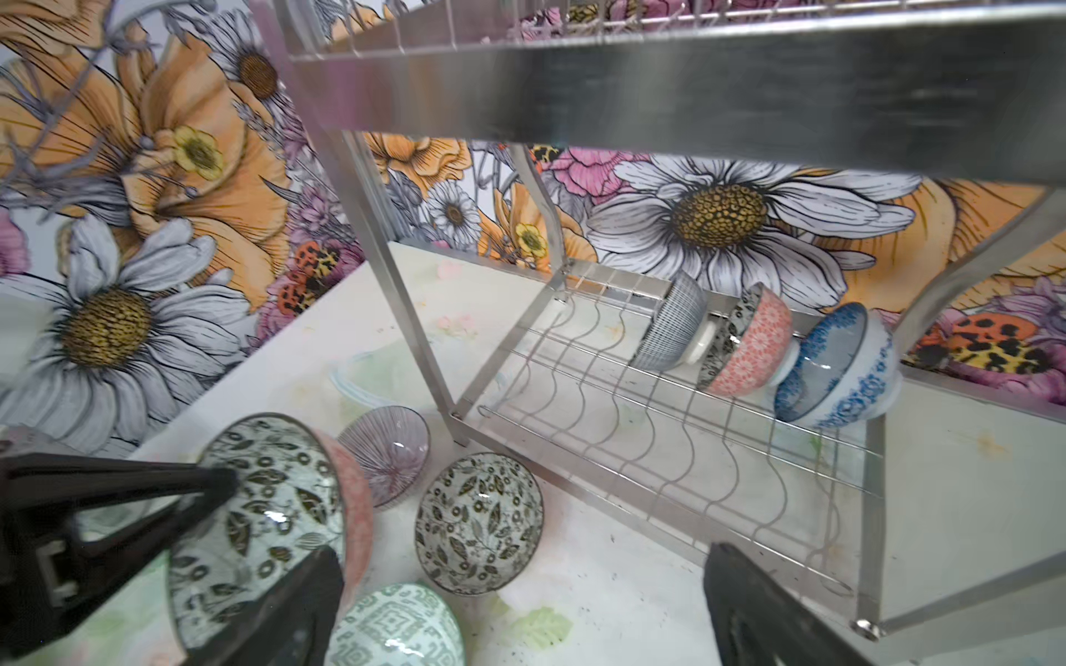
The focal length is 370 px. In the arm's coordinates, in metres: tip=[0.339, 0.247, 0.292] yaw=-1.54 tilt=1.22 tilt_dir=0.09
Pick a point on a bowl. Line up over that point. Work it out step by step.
Bowl: pixel (841, 384)
Going straight down, the gripper lands: below the picture
Offset right in the picture ≈ 0.233 m
Offset up in the picture ≈ 0.154 m
Picture right, in the arm's axes = (cos(yaw), sin(yaw)) = (cos(-1.54), sin(-1.54)) = (0.031, -1.000)
Picture up, in the arm's axes = (-sin(yaw), cos(yaw)) = (1.000, 0.031)
Move = offset right × picture right + offset up × picture up = 0.233 × (0.031, -1.000) + 0.154 × (1.000, 0.031) = (0.161, -0.228) m
Target = tip + move = (0.339, 0.247) + (0.161, -0.228) = (0.500, 0.019) m
Length of the move = √(0.161² + (-0.228)²) = 0.279 m
Lined up before moving (within 0.02 m)? 0.279 ≥ 0.02, so no
